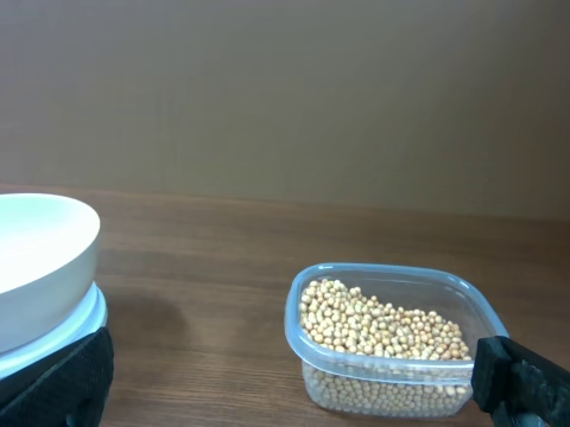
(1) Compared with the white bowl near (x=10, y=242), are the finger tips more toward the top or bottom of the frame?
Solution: Bottom.
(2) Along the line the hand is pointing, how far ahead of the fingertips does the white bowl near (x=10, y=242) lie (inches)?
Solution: 9.3 inches.
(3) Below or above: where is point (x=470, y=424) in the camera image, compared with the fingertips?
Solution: Below.
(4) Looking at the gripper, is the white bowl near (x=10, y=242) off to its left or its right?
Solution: Left.
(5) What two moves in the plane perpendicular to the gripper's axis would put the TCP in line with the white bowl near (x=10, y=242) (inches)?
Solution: Left: 10.7 inches, down: 4.0 inches.
